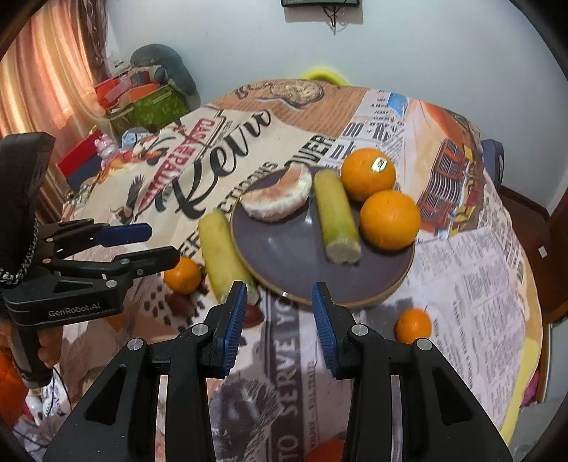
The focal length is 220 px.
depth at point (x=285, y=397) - 0.133 metres.
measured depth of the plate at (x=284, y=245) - 0.221 metres.
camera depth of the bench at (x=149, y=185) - 0.307 metres.
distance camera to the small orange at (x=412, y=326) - 0.141 metres.
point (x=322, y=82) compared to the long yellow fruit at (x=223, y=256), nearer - The long yellow fruit at (x=223, y=256).
